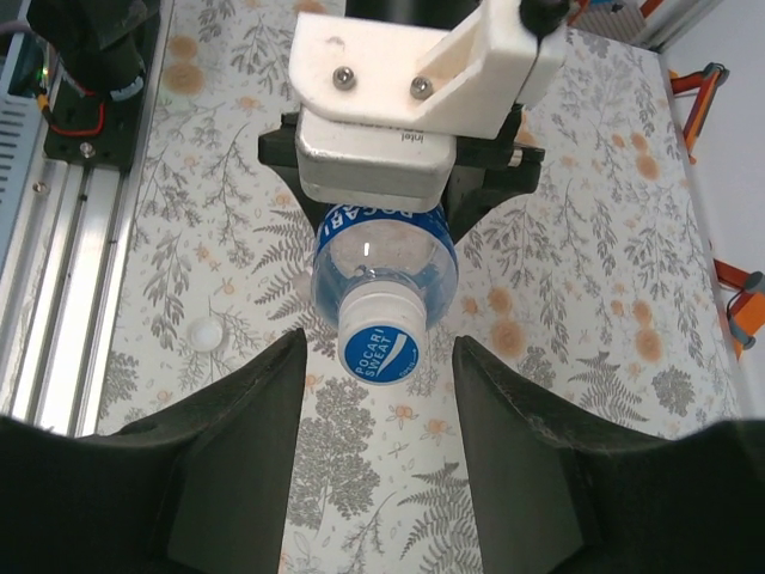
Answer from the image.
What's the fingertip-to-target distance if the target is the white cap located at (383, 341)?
Looks like 0.5 cm.
